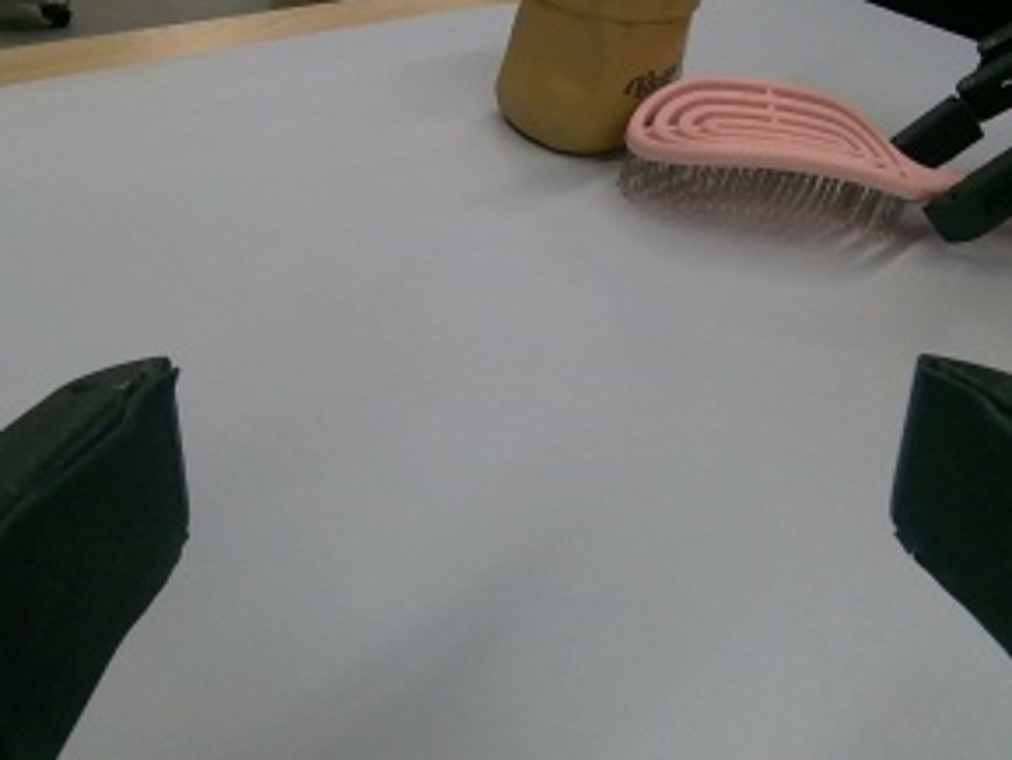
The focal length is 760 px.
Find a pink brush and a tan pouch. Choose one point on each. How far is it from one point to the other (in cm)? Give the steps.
Pink brush: pixel (751, 148), depth ≈ 29.2 cm
Tan pouch: pixel (597, 50), depth ≈ 31.1 cm
Offset in the image plane ≈ 7.2 cm
Depth offset = 31.1 - 29.2 = 1.9 cm
Distance = sqrt(offset in the image plane^2 + depth offset^2) = sqrt(7.2^2 + 1.9^2) = 7.4 cm
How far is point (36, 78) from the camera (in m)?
0.355
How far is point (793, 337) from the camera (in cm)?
25.9
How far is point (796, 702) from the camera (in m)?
0.163
